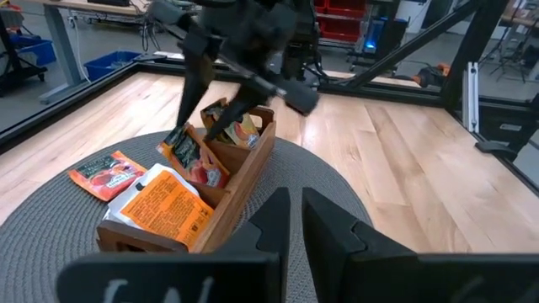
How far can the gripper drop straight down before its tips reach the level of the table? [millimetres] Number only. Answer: 149
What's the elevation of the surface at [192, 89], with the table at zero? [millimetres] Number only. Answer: 121
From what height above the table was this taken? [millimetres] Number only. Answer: 225
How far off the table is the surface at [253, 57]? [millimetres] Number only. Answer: 157
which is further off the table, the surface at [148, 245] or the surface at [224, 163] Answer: surface at [148, 245]
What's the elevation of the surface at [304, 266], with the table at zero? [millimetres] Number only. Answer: 0
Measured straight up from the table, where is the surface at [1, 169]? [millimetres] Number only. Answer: 0
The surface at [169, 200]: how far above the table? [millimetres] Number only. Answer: 56
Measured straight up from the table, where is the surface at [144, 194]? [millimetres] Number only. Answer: 66
